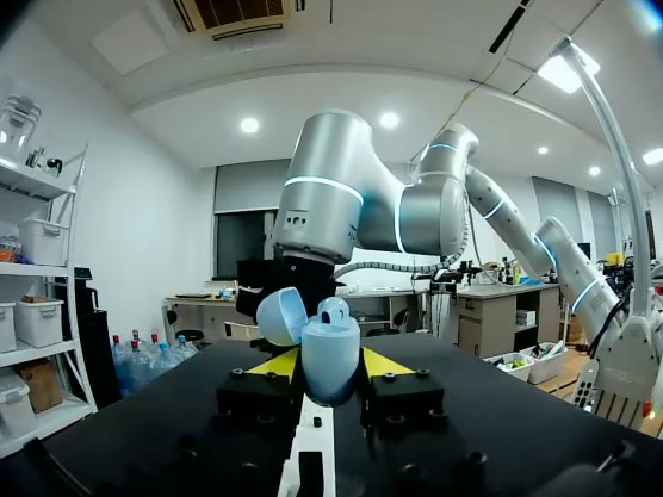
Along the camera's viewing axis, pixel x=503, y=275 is 227 centimeters out.
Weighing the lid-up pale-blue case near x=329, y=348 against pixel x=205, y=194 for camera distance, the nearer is the lid-up pale-blue case near x=329, y=348.
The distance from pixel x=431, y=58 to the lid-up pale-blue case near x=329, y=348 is 212 centimeters.
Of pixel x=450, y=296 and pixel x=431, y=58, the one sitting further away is pixel x=450, y=296.
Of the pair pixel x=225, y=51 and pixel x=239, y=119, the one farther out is pixel x=239, y=119.
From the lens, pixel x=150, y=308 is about 201 centimeters away.
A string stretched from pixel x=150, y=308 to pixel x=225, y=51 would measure 239 centimeters.
